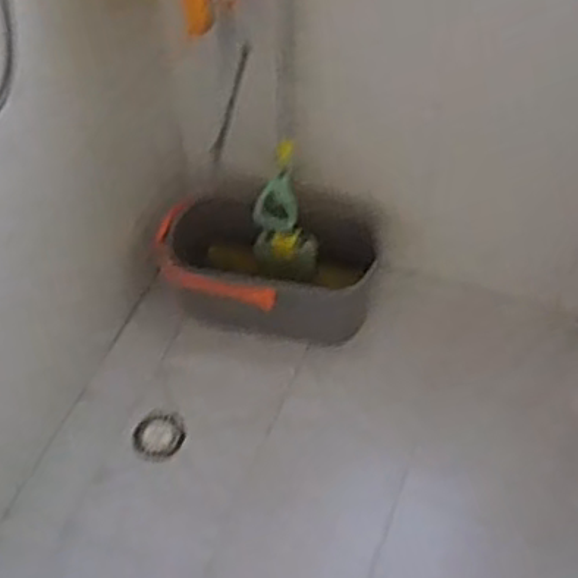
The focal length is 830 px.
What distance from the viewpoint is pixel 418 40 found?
1570 millimetres

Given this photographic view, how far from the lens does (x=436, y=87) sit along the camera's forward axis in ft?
5.226

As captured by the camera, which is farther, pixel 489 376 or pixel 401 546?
pixel 489 376

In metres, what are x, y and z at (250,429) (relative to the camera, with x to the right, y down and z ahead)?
(-0.076, 0.278, 1.620)

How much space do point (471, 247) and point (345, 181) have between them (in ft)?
0.964

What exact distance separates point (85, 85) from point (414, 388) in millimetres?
855

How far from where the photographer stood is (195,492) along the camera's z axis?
1.563m

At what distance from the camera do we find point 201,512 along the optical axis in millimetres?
1538

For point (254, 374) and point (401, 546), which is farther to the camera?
point (254, 374)

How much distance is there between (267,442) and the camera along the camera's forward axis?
1594 mm

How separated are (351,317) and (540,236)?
1.332ft

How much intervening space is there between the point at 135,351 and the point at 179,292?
15.3cm

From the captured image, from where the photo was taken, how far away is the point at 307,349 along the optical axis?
5.513 feet

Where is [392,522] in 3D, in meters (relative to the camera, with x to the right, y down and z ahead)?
(0.195, 0.441, 1.525)

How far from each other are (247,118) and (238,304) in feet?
1.249

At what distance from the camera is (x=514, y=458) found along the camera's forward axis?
5.218 ft

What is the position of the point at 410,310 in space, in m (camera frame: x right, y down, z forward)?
(0.255, 0.046, 1.725)

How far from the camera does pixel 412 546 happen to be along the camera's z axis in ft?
4.922

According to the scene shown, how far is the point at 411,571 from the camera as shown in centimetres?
147.6

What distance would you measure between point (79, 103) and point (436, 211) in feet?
2.354

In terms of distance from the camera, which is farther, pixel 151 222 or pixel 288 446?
pixel 151 222
